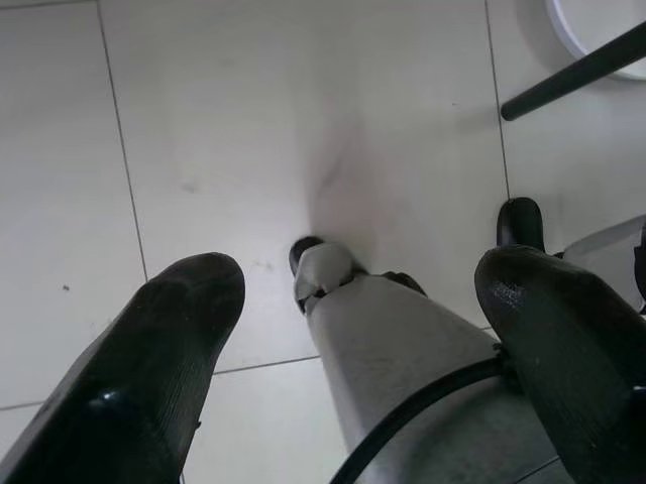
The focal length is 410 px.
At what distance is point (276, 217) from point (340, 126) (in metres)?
0.170

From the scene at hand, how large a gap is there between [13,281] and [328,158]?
504 mm

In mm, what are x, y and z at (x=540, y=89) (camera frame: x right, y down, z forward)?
(294, -211, 573)

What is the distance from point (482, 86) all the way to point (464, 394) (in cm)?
62.3

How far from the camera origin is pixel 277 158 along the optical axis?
0.628m

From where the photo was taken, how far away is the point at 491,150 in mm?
651

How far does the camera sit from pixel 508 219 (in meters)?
0.663

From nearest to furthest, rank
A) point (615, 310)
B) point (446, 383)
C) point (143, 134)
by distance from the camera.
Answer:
point (615, 310)
point (446, 383)
point (143, 134)

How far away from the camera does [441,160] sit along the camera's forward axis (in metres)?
0.646

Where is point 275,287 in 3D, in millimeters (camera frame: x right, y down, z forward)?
(-84, 74, 644)

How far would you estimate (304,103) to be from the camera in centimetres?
62.3

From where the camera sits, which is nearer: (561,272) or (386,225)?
(561,272)

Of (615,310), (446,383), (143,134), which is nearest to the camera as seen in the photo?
(615,310)

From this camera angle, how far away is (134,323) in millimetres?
67

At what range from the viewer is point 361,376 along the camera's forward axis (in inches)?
6.09

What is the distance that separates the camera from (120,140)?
0.602 metres

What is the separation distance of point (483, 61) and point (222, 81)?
0.402m

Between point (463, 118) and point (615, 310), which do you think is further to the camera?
point (463, 118)

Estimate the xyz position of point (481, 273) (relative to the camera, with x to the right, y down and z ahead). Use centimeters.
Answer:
(3.7, 0.8, 10.1)

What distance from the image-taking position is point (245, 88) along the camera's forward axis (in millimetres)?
616

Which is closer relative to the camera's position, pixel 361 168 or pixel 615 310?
pixel 615 310

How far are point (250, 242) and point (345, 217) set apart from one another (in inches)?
5.97

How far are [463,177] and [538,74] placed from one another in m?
0.201
